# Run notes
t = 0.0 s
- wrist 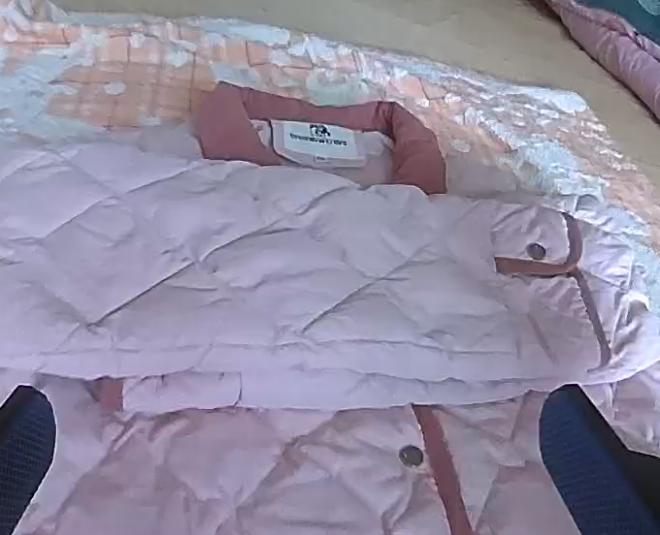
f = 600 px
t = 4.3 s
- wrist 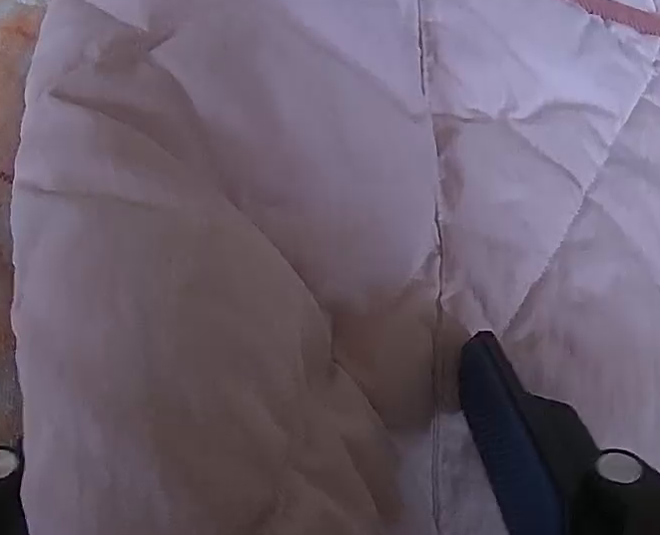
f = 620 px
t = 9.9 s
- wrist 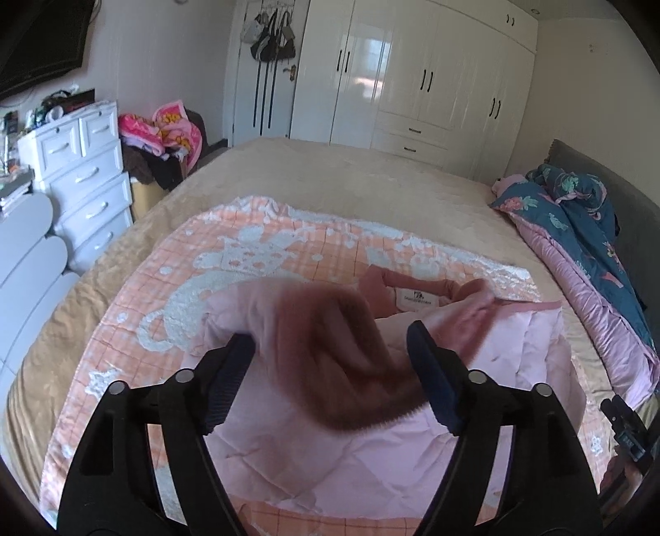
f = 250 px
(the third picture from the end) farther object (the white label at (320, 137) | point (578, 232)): The white label at (320, 137).
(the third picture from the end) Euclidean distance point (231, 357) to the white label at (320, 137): 12 inches.
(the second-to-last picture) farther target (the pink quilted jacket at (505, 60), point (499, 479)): The pink quilted jacket at (505, 60).
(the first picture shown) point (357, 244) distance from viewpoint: 15 inches.
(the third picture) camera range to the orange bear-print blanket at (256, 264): 19 inches.
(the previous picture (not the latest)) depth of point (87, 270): 3 inches.
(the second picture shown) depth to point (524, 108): 6 inches.
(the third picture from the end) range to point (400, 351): 14 inches.
